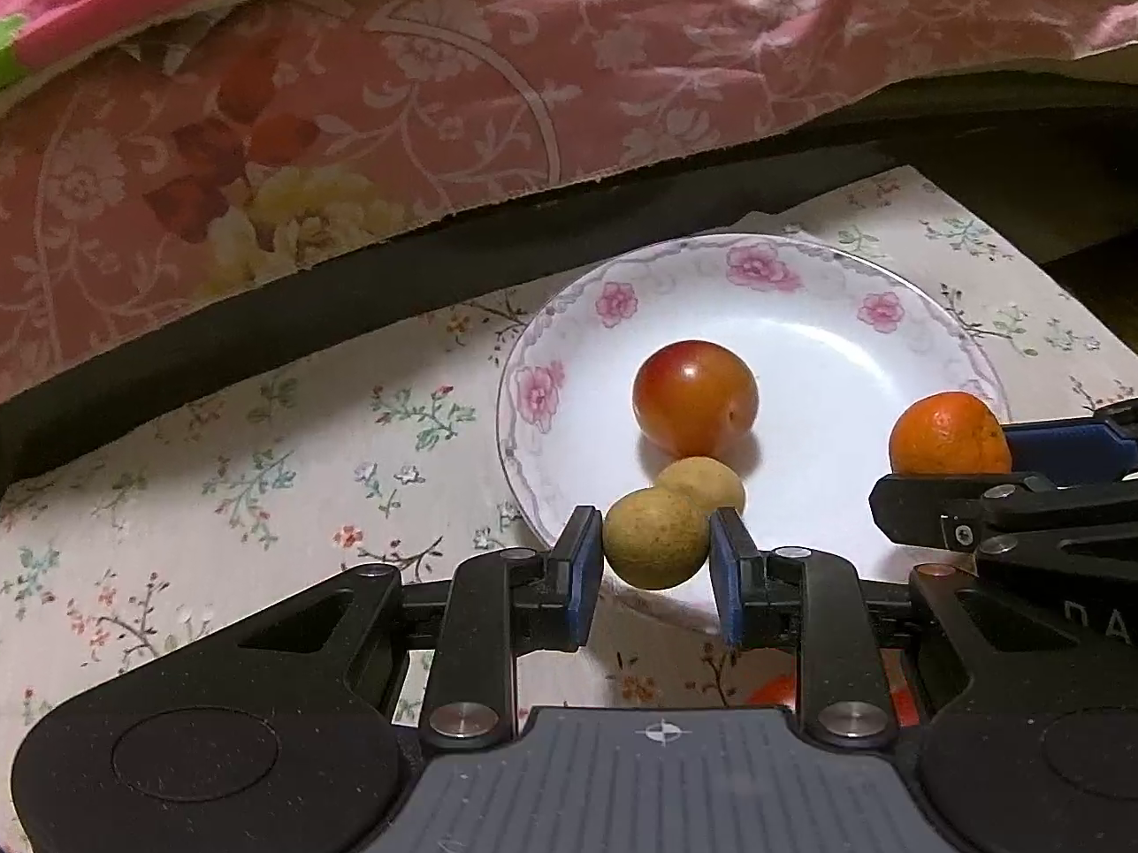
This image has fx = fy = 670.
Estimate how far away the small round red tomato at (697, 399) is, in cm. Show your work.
Physical size ~ 4.2 cm
Edge pixels: (633, 399), (757, 399)
Size in pixels = 757 - 633 = 124 px
Depth = focal length * physical size / size in pixels = 670 * 4.2 / 124 = 22.7 cm
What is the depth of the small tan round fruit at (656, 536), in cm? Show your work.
Physical size ~ 2.3 cm
Edge pixels: (656, 487), (656, 590)
Size in pixels = 590 - 487 = 103 px
Depth = focal length * physical size / size in pixels = 670 * 2.3 / 103 = 15.0 cm
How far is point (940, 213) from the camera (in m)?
0.36
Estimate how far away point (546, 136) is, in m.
0.27
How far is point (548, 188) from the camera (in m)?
0.28
